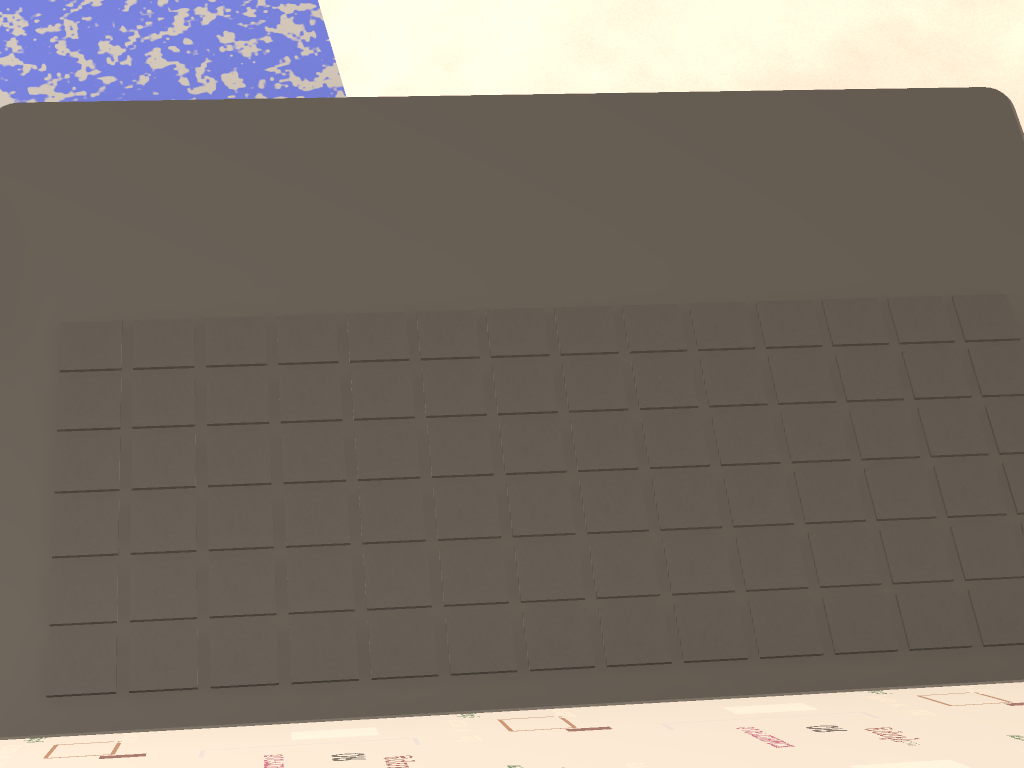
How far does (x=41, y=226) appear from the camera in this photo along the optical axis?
54.1 cm

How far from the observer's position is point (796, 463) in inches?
20.25

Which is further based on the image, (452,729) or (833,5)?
(833,5)

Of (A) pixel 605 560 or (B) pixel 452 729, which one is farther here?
(A) pixel 605 560

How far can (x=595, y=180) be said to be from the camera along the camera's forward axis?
0.57m

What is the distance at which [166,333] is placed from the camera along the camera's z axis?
20.53 inches

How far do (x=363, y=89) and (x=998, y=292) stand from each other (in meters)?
0.20

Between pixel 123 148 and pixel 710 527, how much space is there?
7.98 inches

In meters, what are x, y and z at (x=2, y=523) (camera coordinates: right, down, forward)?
(-0.126, 0.035, 0.484)

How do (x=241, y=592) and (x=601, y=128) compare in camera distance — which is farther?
(x=601, y=128)

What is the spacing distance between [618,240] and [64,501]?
0.17 meters

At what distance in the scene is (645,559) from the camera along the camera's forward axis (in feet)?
1.61

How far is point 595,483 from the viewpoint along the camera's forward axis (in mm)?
504

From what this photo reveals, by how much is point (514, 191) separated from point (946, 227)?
0.13 meters

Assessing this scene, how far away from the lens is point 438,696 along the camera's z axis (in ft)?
1.53

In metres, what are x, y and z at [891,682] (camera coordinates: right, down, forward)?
(0.093, 0.073, 0.477)

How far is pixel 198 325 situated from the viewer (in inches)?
20.67

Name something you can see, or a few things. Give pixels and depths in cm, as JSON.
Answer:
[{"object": "laptop", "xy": [513, 431], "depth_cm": 51.2}]
